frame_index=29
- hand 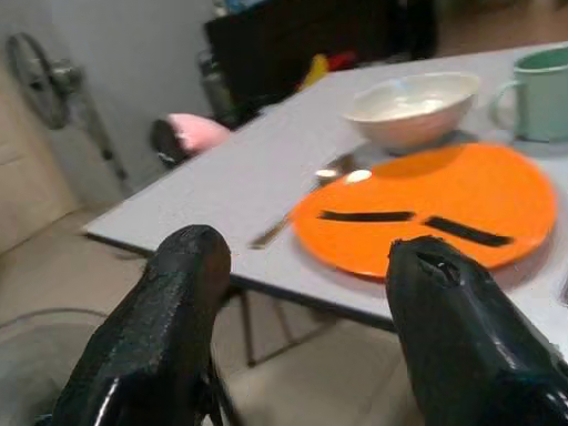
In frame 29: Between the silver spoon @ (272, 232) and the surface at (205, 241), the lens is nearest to the surface at (205, 241).
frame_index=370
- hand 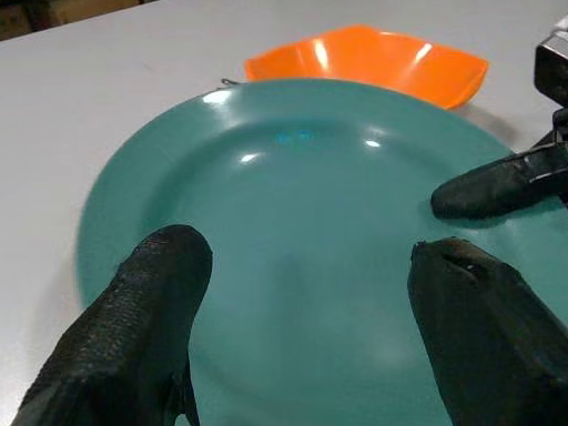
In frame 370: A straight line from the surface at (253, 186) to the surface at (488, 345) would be 0.19 m long.
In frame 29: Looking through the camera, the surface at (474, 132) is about 0.55 m away.
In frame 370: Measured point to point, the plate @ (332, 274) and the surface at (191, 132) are 0.11 m apart.
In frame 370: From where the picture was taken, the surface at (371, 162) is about 0.27 m away.
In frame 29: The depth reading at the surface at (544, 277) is 0.32 m.
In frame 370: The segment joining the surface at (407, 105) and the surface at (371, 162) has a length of 0.04 m.
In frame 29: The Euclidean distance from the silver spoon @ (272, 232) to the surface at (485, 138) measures 0.27 m.
